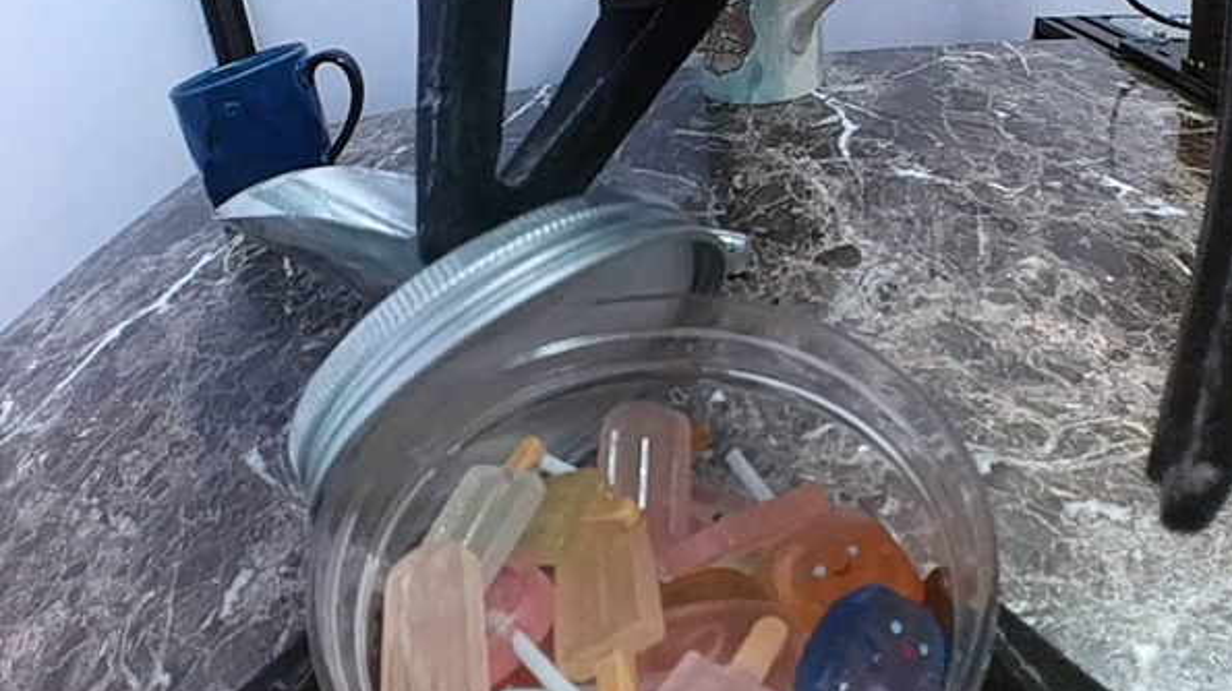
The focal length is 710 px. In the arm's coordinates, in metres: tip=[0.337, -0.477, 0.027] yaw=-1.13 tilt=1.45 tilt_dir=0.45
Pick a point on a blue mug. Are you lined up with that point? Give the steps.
Blue mug: at (251, 116)
Where the gripper would land if lowered vertically: (664, 632)
Error right in the picture ≈ -0.221 m
Error up in the picture ≈ 0.284 m
Picture right, in the arm's axes = (cos(yaw), sin(yaw)) = (cos(-1.13), sin(-1.13)) = (0.427, -0.904)
Picture up, in the arm's axes = (-sin(yaw), cos(yaw)) = (0.904, 0.427)
Move = error right × picture right + error up × picture up = -0.221 × (0.427, -0.904) + 0.284 × (0.904, 0.427) = (0.162, 0.321) m
Target = tip + move = (0.337, -0.477) + (0.162, 0.321) = (0.499, -0.156) m
Distance to move = √(0.162² + 0.321²) = 0.360 m
Lined up (within 0.02 m)? 0.360 ≥ 0.02, so no
